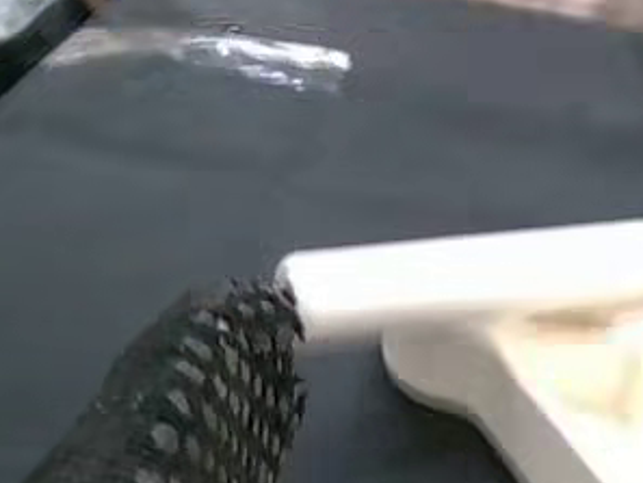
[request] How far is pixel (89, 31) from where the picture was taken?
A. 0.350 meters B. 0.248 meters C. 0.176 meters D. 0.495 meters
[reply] D.
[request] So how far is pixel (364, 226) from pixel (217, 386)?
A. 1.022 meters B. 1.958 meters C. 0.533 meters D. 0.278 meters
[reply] D.
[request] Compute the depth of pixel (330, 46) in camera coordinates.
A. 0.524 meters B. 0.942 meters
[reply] A.
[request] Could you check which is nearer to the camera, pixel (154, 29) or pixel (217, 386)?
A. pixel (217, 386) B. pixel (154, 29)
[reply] A.
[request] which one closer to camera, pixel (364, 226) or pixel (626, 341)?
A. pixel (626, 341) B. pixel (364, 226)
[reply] A.
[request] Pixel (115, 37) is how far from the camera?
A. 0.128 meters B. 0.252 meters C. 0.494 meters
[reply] C.
